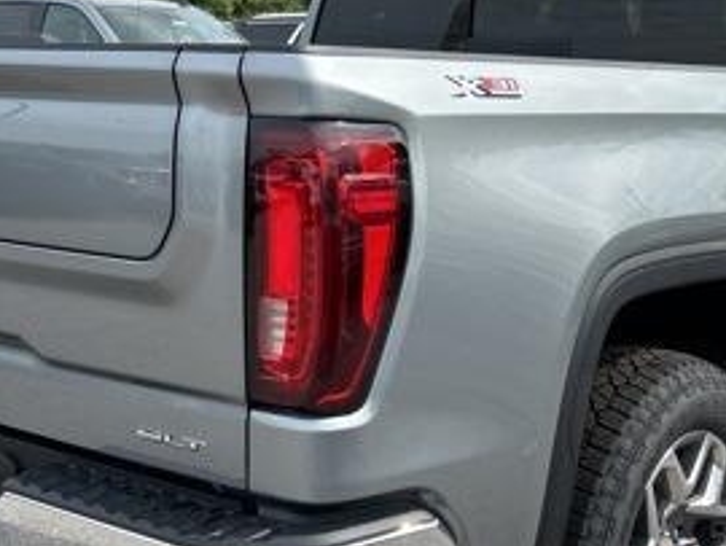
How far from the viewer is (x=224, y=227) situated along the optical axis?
2.11m

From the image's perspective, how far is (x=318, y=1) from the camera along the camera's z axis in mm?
4395

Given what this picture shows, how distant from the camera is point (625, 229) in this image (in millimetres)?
2550

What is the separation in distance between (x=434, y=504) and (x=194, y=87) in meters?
0.80

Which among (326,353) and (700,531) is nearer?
(326,353)

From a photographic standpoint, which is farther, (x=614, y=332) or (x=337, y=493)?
(x=614, y=332)

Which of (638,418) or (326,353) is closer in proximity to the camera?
(326,353)

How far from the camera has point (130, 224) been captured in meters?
2.22

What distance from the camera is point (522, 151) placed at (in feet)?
7.69

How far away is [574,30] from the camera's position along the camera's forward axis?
3766mm

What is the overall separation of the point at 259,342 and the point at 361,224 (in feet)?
0.81

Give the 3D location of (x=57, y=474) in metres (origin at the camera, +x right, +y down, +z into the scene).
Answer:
(-0.53, 0.35, 2.37)

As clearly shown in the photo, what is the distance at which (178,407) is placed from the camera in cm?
222

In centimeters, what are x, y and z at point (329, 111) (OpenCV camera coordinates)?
(-5, -25, 206)

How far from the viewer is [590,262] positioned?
246 cm

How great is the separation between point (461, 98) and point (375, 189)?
26 centimetres

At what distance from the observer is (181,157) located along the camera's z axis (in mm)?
2143

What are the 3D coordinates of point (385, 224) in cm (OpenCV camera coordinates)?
(4, -8, 211)

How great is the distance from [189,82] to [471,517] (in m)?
0.88

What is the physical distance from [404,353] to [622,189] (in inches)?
25.9

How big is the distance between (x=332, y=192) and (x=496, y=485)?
2.09 ft
